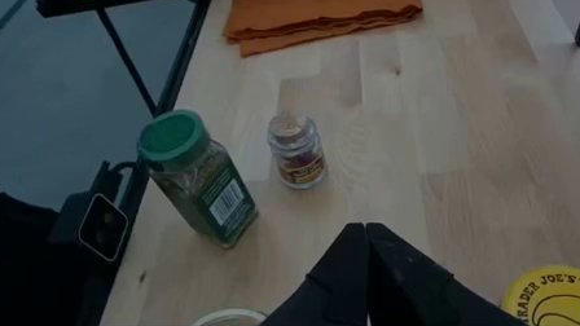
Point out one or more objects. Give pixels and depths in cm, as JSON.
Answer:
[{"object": "green-lidded oregano jar", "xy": [196, 180], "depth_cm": 28.2}, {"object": "small amber jar", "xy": [295, 150], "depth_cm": 32.6}]

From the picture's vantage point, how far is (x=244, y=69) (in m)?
0.489

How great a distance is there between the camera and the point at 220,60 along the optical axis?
1.679ft

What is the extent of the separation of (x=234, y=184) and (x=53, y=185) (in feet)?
5.148

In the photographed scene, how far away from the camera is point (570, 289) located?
0.156 meters

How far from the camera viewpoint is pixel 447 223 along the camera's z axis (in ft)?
1.002

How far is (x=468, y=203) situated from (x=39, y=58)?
2.515 meters

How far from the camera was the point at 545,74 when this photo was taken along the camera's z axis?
37.6 cm

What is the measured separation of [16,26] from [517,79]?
2.977m

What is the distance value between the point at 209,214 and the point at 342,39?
0.281 m

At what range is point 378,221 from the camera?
1.052 feet

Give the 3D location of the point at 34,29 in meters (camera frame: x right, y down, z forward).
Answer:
(-1.472, -0.774, 2.553)

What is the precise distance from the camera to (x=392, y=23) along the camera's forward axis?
478 millimetres

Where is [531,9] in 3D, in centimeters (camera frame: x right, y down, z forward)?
(26.5, -16.9, 44.0)

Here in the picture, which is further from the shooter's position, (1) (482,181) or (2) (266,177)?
(2) (266,177)

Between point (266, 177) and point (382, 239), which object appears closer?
point (382, 239)

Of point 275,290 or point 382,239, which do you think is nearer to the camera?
point 382,239

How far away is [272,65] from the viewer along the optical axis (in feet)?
1.577
